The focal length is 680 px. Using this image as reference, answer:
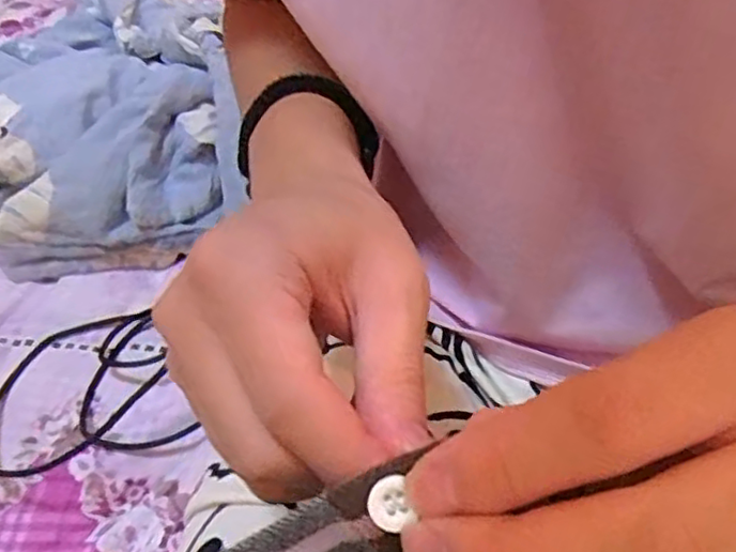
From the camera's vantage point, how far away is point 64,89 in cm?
66.7

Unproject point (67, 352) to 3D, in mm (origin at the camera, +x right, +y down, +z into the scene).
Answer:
(-239, 62, 583)

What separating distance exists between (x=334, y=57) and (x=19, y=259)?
0.441 meters

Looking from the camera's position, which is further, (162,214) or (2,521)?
(162,214)

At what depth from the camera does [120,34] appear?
0.688 m

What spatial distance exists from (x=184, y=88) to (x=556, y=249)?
439 mm

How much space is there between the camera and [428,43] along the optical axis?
26.0cm

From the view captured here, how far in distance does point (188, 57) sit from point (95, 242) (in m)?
0.186

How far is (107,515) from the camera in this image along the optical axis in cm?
49.7

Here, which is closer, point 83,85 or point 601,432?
point 601,432

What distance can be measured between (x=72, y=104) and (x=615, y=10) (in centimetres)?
56.1

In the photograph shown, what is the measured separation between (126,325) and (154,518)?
16.4 cm

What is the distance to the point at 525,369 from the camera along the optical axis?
1.121 ft

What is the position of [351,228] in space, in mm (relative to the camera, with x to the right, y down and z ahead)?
(-4, -14, 204)

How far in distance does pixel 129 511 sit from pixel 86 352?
0.149m

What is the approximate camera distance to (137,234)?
623 mm

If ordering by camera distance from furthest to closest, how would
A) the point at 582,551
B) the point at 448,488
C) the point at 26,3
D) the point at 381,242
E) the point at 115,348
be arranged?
the point at 26,3
the point at 115,348
the point at 381,242
the point at 448,488
the point at 582,551

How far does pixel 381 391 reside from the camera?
0.185 metres

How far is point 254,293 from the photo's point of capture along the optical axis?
0.574ft

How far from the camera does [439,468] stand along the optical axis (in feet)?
0.442

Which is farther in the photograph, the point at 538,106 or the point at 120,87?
the point at 120,87

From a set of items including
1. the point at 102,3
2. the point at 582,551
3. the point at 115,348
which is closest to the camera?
the point at 582,551

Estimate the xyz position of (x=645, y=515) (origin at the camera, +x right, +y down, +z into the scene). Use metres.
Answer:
(0.046, 0.040, 0.108)
